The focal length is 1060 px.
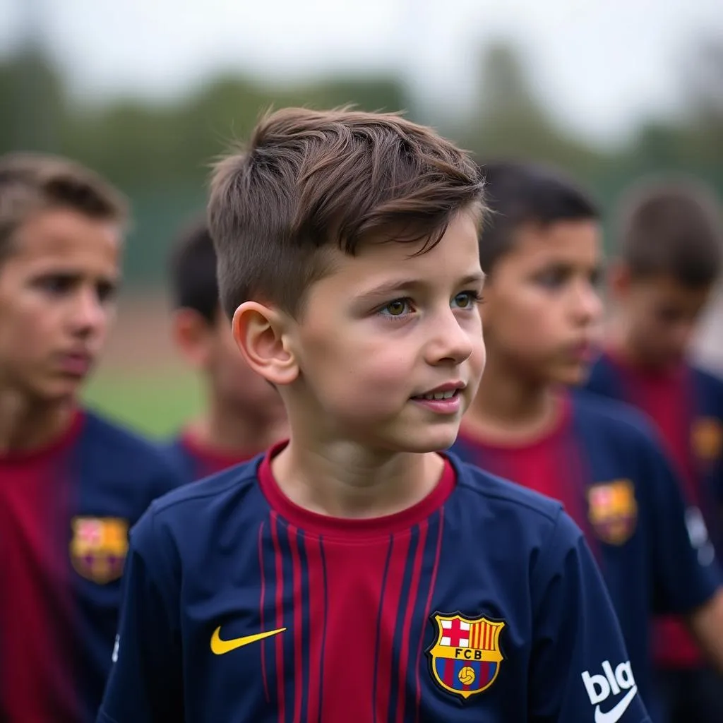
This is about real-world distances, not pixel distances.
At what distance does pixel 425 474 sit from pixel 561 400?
1.42m

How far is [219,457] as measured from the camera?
441 centimetres

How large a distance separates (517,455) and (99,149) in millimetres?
28681

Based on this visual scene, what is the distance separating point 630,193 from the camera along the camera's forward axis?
2183cm

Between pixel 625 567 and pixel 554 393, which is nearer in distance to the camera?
pixel 625 567

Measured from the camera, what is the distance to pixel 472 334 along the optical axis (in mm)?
2227

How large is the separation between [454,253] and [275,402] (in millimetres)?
2403

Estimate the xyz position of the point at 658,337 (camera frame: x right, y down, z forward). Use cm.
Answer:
(137, -11, 488)

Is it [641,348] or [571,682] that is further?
[641,348]

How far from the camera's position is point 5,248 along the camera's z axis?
11.7ft

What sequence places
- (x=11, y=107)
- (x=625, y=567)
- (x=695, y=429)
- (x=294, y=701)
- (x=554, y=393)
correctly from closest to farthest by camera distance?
(x=294, y=701) < (x=625, y=567) < (x=554, y=393) < (x=695, y=429) < (x=11, y=107)

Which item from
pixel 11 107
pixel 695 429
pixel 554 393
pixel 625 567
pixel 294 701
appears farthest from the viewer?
pixel 11 107

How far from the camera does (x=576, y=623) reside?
2234 millimetres

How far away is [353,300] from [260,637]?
0.74 m

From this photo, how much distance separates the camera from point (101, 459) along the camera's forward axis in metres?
3.42

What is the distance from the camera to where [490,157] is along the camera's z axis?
508 centimetres

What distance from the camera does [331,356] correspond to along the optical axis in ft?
7.22

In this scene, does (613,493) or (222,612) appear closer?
(222,612)

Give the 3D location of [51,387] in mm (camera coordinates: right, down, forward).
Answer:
(-989, 84, 3367)

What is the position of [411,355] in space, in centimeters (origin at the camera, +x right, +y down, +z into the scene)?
(10, -1, 213)

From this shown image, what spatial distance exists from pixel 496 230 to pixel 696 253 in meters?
1.66

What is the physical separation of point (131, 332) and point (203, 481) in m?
24.1

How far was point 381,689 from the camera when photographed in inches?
86.0
